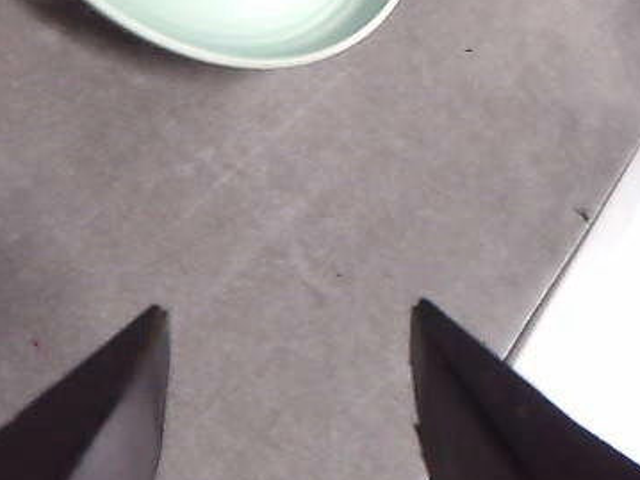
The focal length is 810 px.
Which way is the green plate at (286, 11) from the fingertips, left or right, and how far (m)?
Left by 0.005 meters.
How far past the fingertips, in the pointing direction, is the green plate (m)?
0.293 meters.
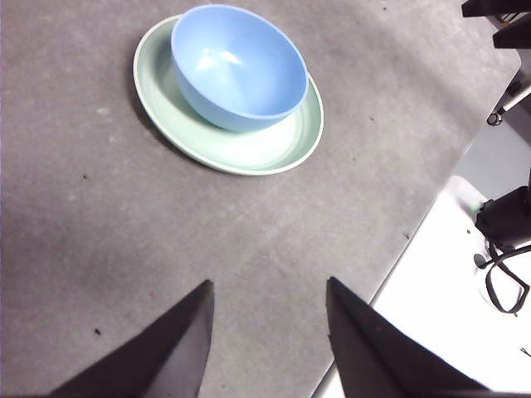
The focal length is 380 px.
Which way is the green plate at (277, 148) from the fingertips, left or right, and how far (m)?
Right by 0.005 meters.
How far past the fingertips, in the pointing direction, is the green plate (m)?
0.297 meters.
